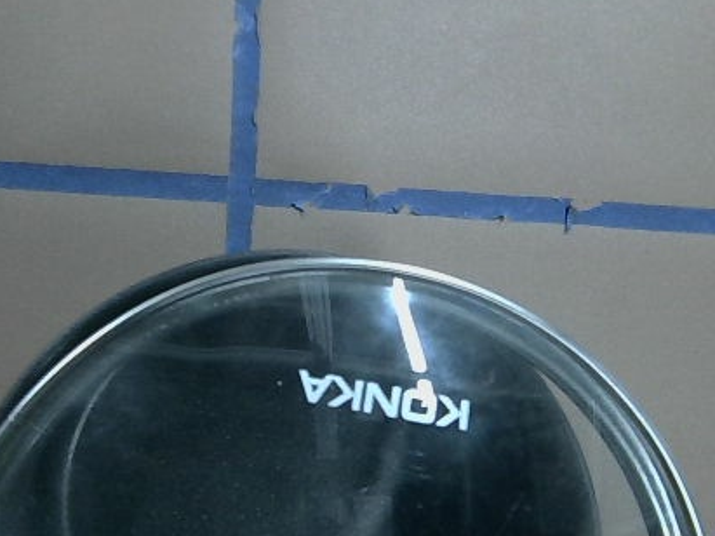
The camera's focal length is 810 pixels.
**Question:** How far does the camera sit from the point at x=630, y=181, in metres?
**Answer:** 0.327 m

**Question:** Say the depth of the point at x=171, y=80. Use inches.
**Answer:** 11.8 in

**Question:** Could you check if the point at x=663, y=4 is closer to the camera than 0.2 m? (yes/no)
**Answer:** no

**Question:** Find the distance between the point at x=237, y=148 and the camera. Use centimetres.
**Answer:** 30.2 cm

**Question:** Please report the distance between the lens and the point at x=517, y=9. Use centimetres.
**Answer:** 32.3 cm

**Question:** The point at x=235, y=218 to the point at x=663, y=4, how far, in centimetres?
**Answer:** 18.7 cm

